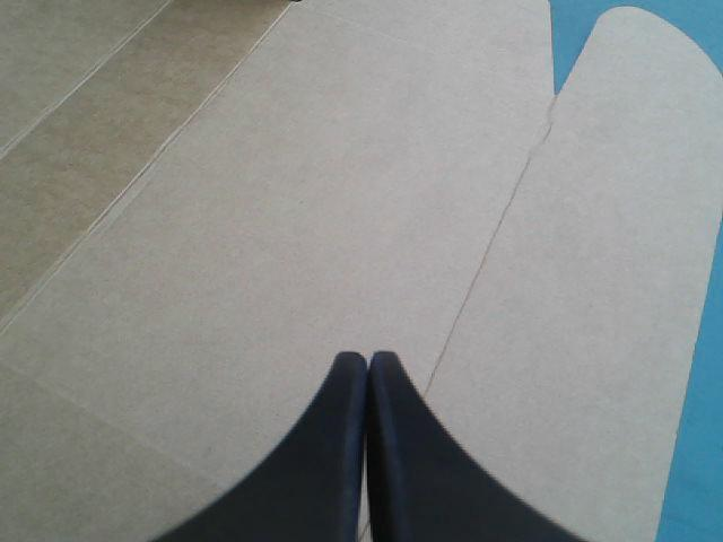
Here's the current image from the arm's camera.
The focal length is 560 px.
At what distance from the camera does point x=77, y=479 appear? about 22.8 centimeters
At what distance from the camera does the flat board @ x=284, y=203 appear? about 29.9 centimeters
At what distance from the camera does point x=604, y=293 appear? about 26.7 centimeters
